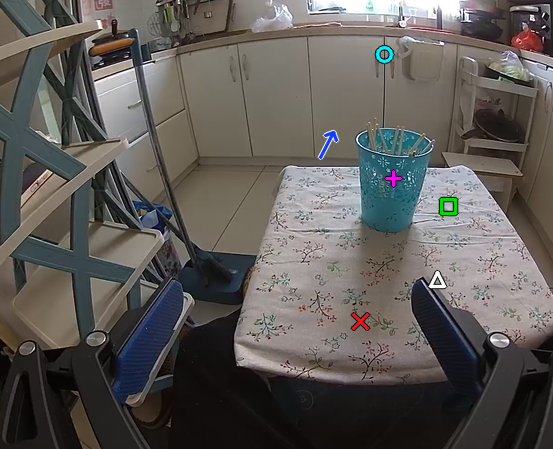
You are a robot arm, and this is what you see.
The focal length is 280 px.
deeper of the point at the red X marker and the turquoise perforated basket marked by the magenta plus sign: The turquoise perforated basket marked by the magenta plus sign.
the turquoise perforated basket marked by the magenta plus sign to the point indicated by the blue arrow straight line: 1099mm.
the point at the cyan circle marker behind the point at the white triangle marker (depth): 704mm.
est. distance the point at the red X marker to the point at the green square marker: 344mm.
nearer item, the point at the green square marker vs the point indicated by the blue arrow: The point at the green square marker.
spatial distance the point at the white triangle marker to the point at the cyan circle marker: 1161mm.
